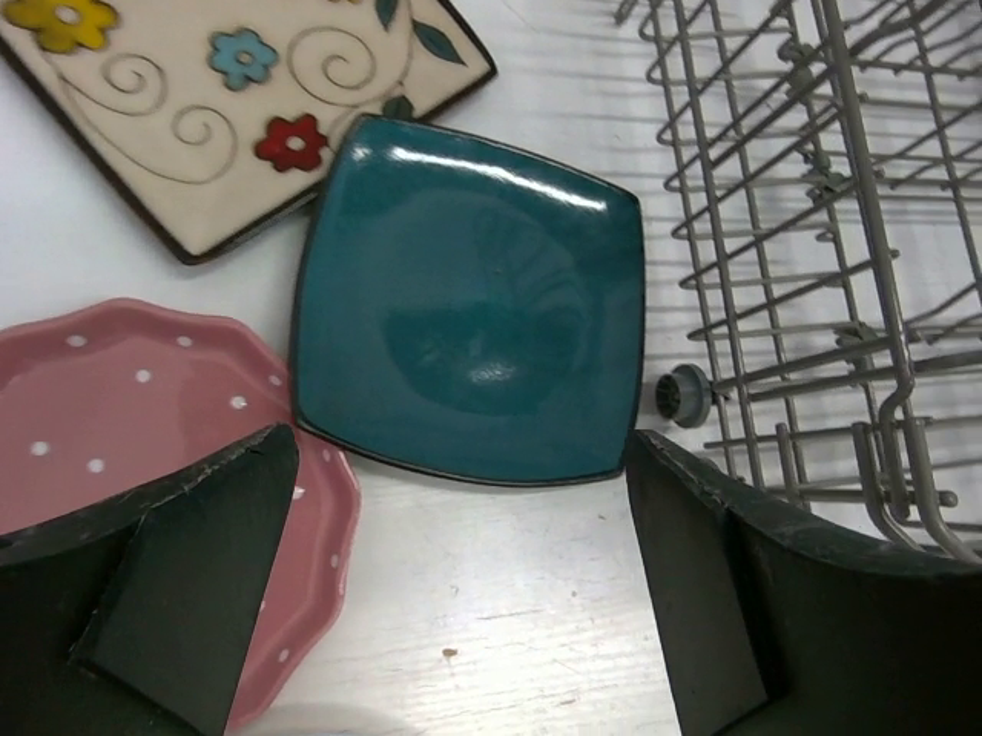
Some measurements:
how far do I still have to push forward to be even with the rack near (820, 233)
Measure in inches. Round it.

about 9 inches

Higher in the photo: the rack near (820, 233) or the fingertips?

the rack near (820, 233)

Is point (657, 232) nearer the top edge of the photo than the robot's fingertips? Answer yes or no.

yes

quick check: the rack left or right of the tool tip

right

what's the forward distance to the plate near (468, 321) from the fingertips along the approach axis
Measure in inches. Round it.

about 5 inches

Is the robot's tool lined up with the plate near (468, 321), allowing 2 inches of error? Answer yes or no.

no

